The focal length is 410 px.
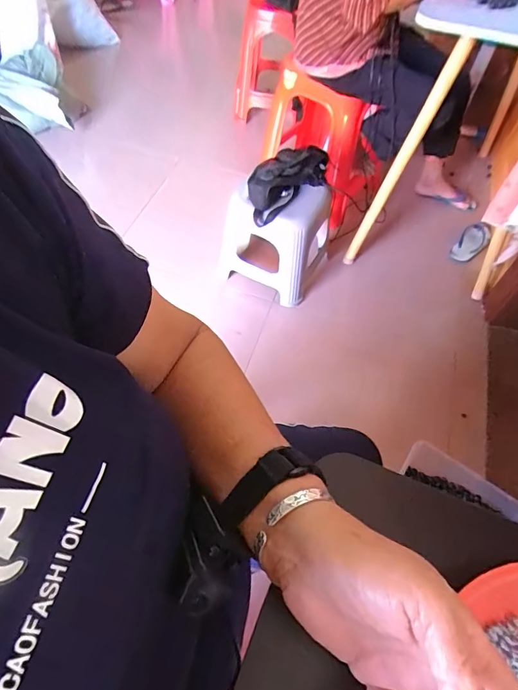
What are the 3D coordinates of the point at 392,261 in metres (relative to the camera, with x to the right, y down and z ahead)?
(0.524, -0.329, 1.608)

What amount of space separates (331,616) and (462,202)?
1846 mm

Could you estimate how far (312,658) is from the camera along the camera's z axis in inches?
12.07

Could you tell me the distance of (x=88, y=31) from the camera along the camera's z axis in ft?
6.551

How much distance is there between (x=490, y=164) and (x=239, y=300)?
4.303 feet

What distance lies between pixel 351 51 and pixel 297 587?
55.62 inches

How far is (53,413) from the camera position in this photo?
0.184m

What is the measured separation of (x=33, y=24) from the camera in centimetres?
179.5

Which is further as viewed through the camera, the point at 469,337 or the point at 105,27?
the point at 105,27

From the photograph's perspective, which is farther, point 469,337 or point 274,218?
point 469,337

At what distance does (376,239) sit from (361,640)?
1.581 meters

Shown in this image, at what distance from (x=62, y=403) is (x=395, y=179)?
4.104 feet

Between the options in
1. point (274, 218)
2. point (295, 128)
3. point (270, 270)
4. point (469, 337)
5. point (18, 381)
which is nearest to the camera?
point (18, 381)

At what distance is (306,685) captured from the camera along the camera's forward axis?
0.980ft

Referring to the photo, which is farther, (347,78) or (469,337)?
(469,337)

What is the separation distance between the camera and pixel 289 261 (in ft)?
4.094

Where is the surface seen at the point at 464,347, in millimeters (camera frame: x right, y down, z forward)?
(739, 10, 1473)

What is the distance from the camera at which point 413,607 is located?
0.603ft

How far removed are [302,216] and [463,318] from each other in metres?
0.707

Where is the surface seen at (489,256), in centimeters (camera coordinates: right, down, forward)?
(71.5, -27.6, 127.0)

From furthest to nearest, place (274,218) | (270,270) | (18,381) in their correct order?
1. (270,270)
2. (274,218)
3. (18,381)

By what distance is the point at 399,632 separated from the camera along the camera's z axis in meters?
0.188

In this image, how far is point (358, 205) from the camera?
1335 mm
